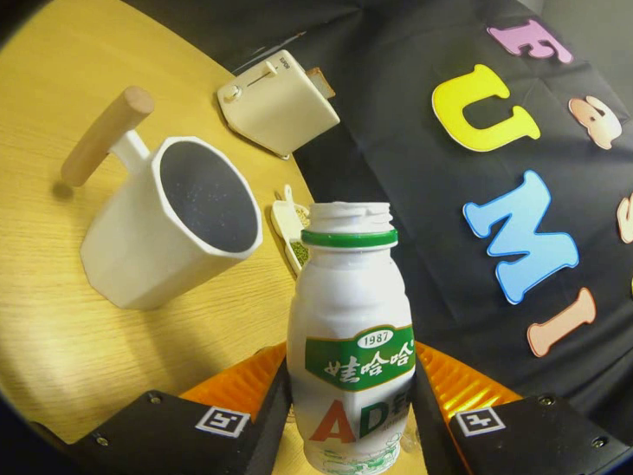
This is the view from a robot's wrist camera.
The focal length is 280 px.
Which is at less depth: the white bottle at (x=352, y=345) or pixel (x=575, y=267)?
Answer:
The white bottle at (x=352, y=345) is nearer.
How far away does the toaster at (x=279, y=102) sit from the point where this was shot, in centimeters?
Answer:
About 38.2 centimeters from the camera.
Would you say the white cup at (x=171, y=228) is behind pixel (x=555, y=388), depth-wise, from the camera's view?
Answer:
No.
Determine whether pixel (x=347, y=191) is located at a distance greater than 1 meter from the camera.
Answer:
No.
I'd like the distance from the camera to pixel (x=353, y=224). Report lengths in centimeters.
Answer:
It's 9.8 centimeters away.
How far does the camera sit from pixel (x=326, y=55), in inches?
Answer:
Roughly 27.4 inches.
